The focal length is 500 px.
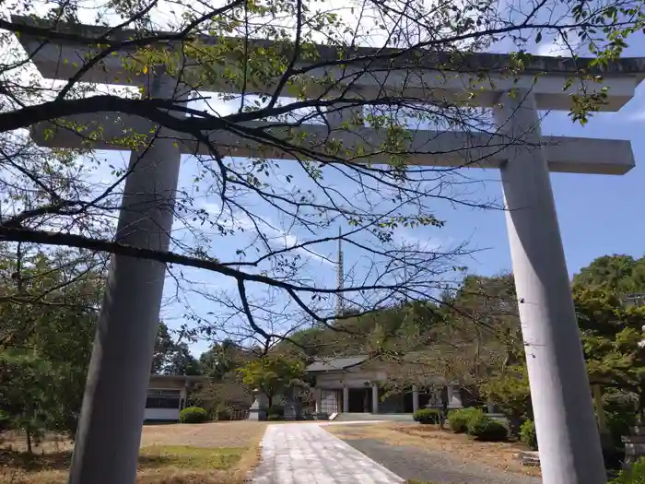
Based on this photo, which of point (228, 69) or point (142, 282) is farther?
point (142, 282)

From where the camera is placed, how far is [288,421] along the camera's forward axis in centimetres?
2369

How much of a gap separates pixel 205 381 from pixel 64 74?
25068 mm

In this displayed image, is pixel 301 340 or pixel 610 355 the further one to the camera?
pixel 610 355

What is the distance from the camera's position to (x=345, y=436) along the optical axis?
14766 millimetres

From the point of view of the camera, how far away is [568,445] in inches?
157

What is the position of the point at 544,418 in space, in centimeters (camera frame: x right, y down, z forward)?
(185, 147, 417)

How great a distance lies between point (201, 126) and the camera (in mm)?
2498

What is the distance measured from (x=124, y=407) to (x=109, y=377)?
24 cm

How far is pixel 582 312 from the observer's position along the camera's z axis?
10000mm

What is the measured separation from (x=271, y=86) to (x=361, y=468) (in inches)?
279

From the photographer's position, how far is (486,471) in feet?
28.1

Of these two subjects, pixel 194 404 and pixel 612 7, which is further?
pixel 194 404

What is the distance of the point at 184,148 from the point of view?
4.31 m

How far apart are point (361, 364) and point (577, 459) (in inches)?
79.6

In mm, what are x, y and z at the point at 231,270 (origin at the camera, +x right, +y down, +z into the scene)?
(-519, 163, 2861)

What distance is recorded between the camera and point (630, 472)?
3.40 metres

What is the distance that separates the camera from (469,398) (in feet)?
71.6

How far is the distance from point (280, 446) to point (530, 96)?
995 cm

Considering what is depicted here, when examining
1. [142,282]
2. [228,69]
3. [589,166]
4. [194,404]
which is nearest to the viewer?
[228,69]

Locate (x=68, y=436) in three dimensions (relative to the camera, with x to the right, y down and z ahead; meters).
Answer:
(-4.37, 3.35, 8.62)

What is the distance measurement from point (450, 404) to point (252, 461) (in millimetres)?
12525

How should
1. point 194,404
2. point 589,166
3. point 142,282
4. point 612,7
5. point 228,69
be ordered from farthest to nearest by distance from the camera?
point 194,404 → point 589,166 → point 142,282 → point 228,69 → point 612,7
